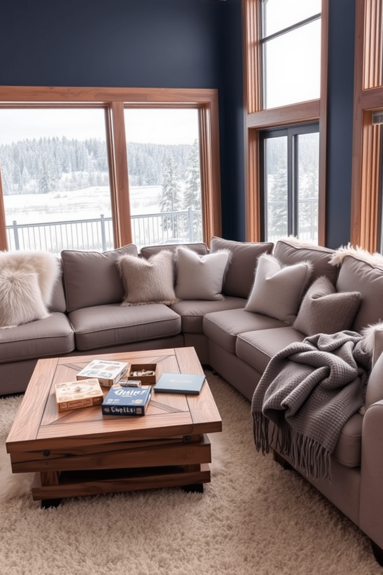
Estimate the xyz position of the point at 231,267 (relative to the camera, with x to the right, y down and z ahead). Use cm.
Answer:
(32, -17, 424)

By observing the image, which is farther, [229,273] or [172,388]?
[229,273]

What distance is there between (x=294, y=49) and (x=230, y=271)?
2.01 m

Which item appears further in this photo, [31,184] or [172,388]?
[31,184]

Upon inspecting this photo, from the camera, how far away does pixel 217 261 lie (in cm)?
419

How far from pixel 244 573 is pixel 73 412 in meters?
0.97

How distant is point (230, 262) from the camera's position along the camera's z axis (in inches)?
167

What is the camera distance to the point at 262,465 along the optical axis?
8.83 feet

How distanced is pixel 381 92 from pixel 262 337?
5.81ft

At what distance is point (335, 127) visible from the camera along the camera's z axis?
386cm

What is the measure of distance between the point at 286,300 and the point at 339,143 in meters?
1.29

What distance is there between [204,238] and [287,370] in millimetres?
3390

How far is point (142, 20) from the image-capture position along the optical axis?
495 cm

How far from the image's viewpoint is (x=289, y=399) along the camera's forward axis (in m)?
2.22

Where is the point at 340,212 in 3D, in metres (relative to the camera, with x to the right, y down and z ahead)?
(1.12, -0.56, 3.93)

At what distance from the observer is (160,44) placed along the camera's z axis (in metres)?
5.05

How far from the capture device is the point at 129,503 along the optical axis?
2420 millimetres

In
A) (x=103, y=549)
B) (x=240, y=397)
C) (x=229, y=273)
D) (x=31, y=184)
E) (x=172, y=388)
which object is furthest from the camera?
(x=31, y=184)

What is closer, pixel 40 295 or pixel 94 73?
pixel 40 295

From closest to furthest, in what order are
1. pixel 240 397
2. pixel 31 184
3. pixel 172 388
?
pixel 172 388 < pixel 240 397 < pixel 31 184

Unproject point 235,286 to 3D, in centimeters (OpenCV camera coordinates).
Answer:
(35, -1, 421)

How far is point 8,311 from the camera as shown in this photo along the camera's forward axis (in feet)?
12.0

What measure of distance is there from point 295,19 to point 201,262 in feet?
7.31
